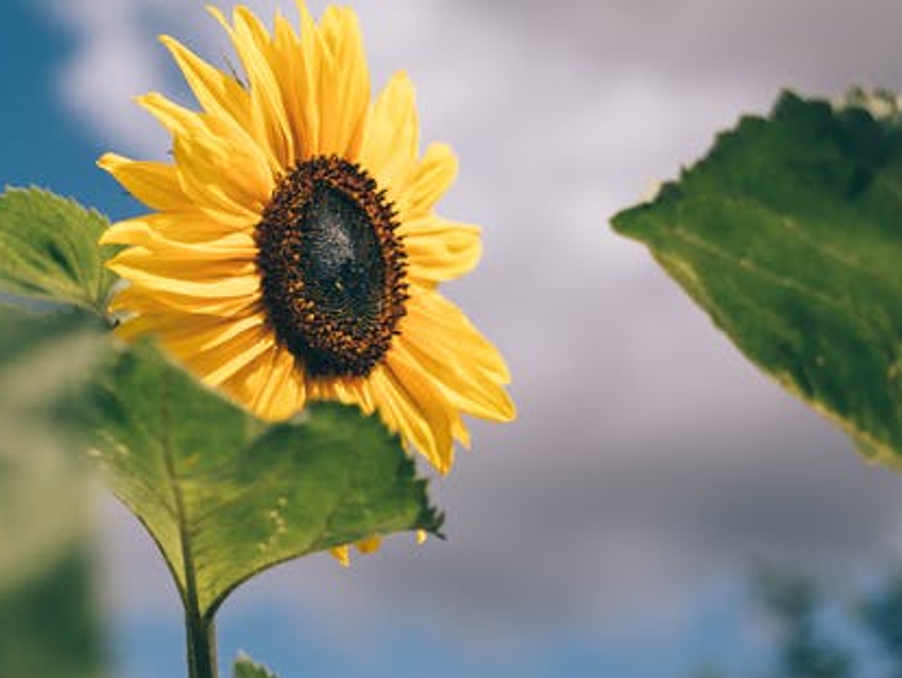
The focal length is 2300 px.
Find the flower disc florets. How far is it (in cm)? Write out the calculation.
Position in the image: (332, 269)
Opposite edges: (319, 158), (345, 376)
Size in the image = sqrt((345 - 319)^2 + (376 - 158)^2) = 220 px
True size: about 6.4 cm
Distance from the camera = focal length * true size / size in the image = 2300 * 6.4 / 220 = 66.9 cm
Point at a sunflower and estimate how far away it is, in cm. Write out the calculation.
Position in the image: (308, 240)
Opposite edges: (173, 40), (443, 467)
Size in the image = sqrt((443 - 173)^2 + (467 - 40)^2) = 505 px
True size: about 14.4 cm
Distance from the camera = focal length * true size / size in the image = 2300 * 14.4 / 505 = 65.6 cm
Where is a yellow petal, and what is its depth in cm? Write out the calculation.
Position in the image: (393, 136)
Opposite edges: (393, 195), (397, 75)
Size in the image = sqrt((397 - 393)^2 + (195 - 75)^2) = 120 px
True size: about 3.5 cm
Distance from the camera = focal length * true size / size in the image = 2300 * 3.5 / 120 = 67.1 cm
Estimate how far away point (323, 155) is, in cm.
66.5
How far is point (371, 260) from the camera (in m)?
0.702
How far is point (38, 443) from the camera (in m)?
0.312
